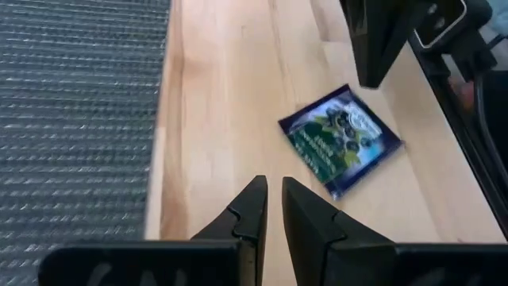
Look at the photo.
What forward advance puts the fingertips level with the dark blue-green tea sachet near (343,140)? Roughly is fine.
3in
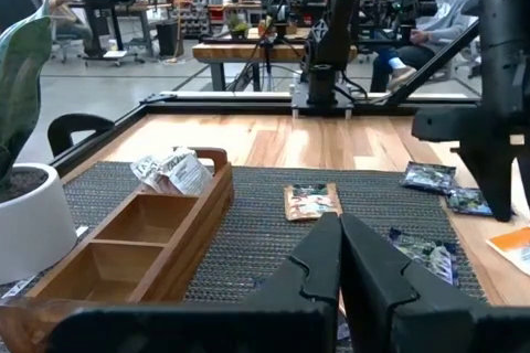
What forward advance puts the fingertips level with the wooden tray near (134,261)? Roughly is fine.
6in
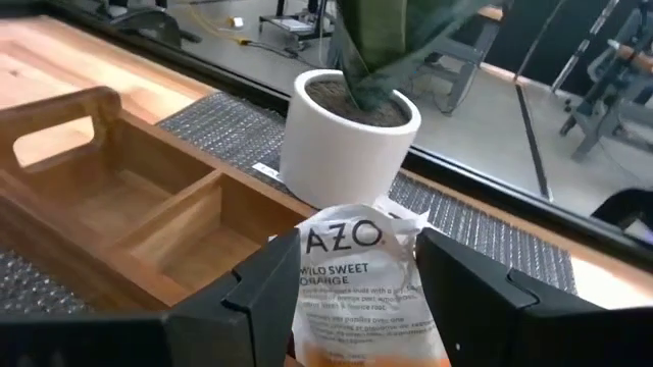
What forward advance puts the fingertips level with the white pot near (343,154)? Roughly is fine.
5in
